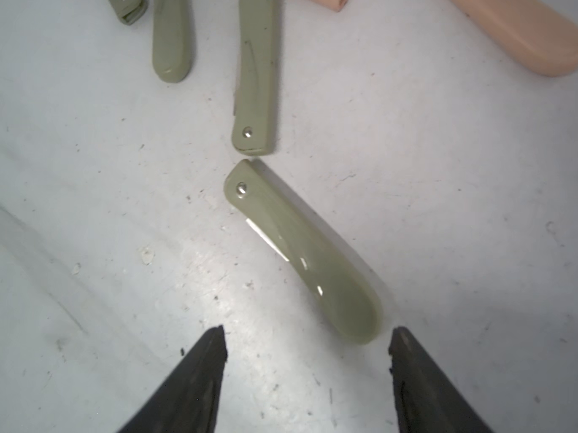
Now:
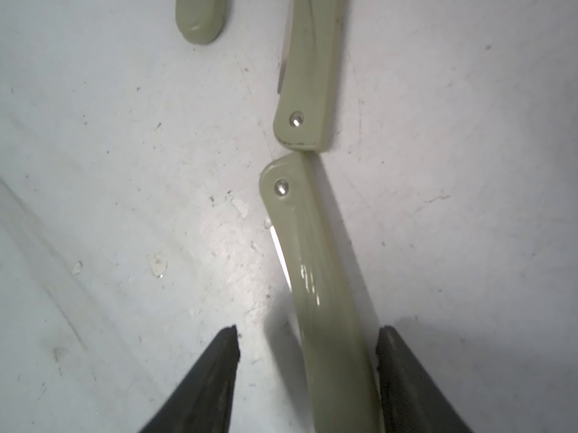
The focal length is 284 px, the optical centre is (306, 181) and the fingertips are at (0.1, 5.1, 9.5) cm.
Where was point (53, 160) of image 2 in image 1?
[49, 183]
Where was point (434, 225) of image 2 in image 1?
[347, 195]
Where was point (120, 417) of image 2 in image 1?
[120, 384]
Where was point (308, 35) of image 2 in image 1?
[252, 73]
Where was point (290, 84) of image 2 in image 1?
[242, 108]
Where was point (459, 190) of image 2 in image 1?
[361, 170]
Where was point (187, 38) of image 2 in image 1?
[162, 78]
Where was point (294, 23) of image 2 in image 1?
[242, 65]
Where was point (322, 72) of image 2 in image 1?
[263, 98]
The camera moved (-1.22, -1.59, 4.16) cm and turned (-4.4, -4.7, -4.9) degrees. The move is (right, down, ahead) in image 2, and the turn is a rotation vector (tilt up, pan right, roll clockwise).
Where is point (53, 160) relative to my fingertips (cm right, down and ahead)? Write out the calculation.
In image 1: (49, 183)
Lens distortion: small
With the camera's turn undone = (49, 183) rotated by (4.4, 4.7, 4.9) degrees = (89, 142)
Disparity in x = 89 - 53 = 36 px
Pixels from centre = 89 - 306 = -217 px
Depth = (focal length · move right - pixels from centre · move ahead) / disparity = (284 · (-1.22) - (-217) · 4.16) / 36 = (-346.48 - (-902.72)) / 36 = 556.24 / 36 = 15.5 cm
Right of the camera = (x - centre x) · depth / focal length = (53 - 306) · 15.5 / 284 = -13.8 cm
Down from the camera = (y - centre y) · depth / focal length = (160 - 181) · 15.5 / 284 = -1.1 cm
From the fingertips = (right, down, depth) - fingertips = (-13.8, -1.1, 15.5) - (0.1, 5.1, 9.5) = (-13.9, -6.2, 6.0) cm
Between the fingers? no
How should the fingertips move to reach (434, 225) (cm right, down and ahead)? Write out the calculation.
In image 1: (347, 195)
Lens distortion: small
With the camera's turn undone = (347, 195) rotated by (4.4, 4.7, 4.9) degrees = (371, 178)
Disparity in x = 371 - 434 = -63 px
Pixels from centre = 371 - 306 = 65 px
Depth = (focal length · move right - pixels from centre · move ahead) / disparity = (284 · (-1.22) - 65 · 4.16) / (-63) = (-346.48 - 270.4) / (-63) = -616.88 / (-63) = 9.8 cm
Right of the camera = (x - centre x) · depth / focal length = (434 - 306) · 9.8 / 284 = 4.4 cm
Down from the camera = (y - centre y) · depth / focal length = (225 - 181) · 9.8 / 284 = 1.5 cm
From the fingertips = (right, down, depth) - fingertips = (4.4, 1.5, 9.8) - (0.1, 5.1, 9.5) = (4.3, -3.6, 0.3) cm
Between the fingers? no
